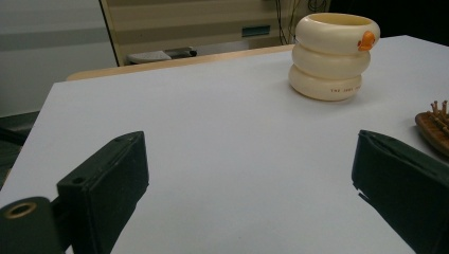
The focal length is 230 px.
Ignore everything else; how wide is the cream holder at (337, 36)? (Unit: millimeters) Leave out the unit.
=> 98
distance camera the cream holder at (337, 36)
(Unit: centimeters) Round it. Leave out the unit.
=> 27
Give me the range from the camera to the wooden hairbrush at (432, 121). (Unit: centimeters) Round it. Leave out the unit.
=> 25
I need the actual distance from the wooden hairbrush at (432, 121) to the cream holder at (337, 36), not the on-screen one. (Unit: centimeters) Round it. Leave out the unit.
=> 14
